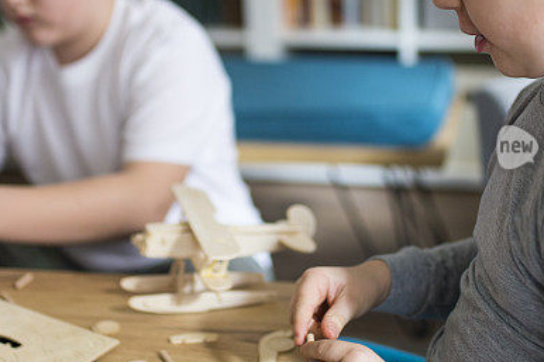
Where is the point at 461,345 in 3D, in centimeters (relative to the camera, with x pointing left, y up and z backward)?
(-18, -16, -89)

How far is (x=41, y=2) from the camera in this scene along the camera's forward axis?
1.47m

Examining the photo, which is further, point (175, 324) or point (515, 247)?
point (175, 324)

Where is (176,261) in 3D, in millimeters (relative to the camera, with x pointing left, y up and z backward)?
(116, -98, -1113)

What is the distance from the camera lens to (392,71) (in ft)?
8.53

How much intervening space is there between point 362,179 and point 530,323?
2460 millimetres

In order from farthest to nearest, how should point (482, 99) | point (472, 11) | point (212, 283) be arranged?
point (482, 99) → point (212, 283) → point (472, 11)

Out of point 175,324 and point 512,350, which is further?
point 175,324

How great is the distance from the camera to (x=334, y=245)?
109 inches

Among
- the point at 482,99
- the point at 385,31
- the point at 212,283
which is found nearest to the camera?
the point at 212,283

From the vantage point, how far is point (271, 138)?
92.8 inches

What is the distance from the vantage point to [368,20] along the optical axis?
10.7ft

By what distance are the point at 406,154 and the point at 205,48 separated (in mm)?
752

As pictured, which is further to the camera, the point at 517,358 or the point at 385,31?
the point at 385,31

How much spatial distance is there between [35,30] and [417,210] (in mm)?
1809

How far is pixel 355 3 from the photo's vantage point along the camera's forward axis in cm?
324

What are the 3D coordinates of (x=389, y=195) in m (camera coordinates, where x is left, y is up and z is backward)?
(-0.41, -0.05, -3.18)

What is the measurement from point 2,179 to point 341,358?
2860 mm

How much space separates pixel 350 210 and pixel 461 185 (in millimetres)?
448

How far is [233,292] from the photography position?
112cm

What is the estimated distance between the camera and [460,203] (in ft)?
10.2

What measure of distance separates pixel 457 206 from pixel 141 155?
1.84 metres

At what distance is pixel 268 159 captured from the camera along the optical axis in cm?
229
